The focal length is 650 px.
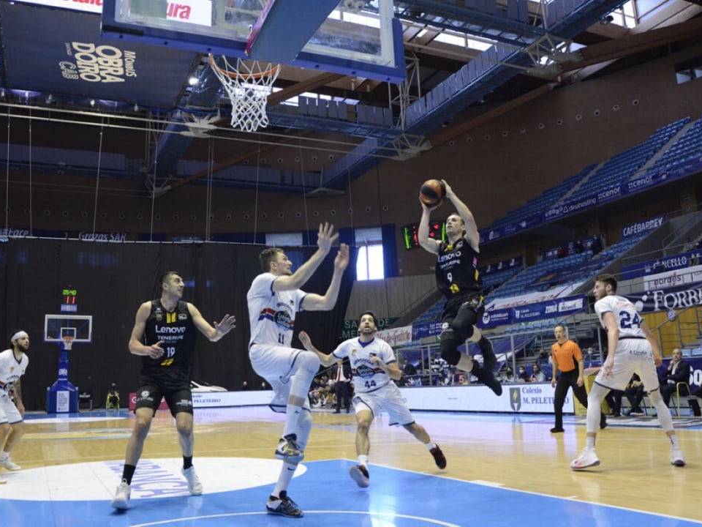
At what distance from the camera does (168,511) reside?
5209 mm

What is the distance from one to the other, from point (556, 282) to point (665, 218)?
15.0 ft

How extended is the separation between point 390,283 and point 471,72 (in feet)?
46.9

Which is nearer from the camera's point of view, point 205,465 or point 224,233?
point 205,465

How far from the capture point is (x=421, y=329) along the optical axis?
2513cm

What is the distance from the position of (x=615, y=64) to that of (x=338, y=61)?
24685 millimetres

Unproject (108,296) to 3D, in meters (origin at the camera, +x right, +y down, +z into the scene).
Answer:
(-10.88, 1.49, 29.24)

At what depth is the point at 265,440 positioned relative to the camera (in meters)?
11.7

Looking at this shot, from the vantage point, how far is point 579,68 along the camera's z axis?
27980mm

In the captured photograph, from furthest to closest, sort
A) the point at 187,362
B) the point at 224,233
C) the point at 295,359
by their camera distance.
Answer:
the point at 224,233 > the point at 187,362 > the point at 295,359

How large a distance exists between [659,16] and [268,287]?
2729 cm

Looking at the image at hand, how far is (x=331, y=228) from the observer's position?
5.03 metres

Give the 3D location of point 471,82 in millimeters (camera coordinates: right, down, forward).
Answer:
(4333, -6522, 23489)

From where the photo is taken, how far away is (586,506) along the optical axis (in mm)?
4842

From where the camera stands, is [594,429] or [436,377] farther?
[436,377]

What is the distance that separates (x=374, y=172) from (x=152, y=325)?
100 feet

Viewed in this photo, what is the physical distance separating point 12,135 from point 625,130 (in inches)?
1128

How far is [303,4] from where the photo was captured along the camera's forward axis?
25.0 ft

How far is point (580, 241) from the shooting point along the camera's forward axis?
92.2 feet

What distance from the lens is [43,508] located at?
5.46 metres

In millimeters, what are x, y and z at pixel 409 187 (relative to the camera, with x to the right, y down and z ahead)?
(3123, -4108, 35035)

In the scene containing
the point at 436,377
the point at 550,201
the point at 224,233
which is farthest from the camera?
the point at 224,233

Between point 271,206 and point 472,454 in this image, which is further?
point 271,206
